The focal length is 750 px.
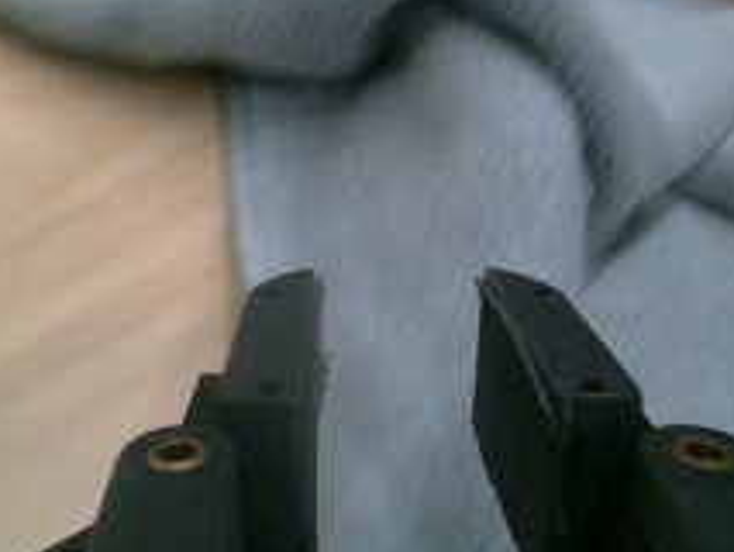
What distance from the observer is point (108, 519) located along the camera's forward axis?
2.37 inches

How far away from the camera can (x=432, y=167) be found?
0.607 feet

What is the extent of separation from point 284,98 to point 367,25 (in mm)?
33

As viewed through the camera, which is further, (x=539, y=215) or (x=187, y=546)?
(x=539, y=215)

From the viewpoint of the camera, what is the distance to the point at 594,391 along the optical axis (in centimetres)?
7.8

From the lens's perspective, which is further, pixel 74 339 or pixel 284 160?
pixel 284 160

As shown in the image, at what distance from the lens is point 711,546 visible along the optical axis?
6.0 centimetres

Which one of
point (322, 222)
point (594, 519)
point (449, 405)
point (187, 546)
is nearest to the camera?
point (187, 546)

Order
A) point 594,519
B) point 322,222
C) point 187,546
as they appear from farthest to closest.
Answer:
point 322,222
point 594,519
point 187,546

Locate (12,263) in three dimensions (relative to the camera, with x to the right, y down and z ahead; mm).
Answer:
(-80, -3, 163)

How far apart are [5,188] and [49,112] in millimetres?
30

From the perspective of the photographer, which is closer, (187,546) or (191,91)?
(187,546)

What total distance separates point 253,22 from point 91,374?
10.3cm

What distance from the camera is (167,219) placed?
18.7 centimetres

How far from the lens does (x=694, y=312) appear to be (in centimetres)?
24.0

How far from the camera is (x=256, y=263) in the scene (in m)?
0.18

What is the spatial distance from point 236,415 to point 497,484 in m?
0.04

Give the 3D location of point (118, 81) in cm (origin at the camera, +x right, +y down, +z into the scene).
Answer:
(-7.1, -5.6, 21.1)

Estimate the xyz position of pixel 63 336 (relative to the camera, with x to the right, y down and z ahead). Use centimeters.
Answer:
(-6.6, 1.3, 15.8)

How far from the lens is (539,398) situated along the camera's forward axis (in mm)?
81

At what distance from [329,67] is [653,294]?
121mm

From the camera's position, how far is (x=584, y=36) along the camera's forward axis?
7.68 inches

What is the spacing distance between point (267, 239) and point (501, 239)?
0.06m
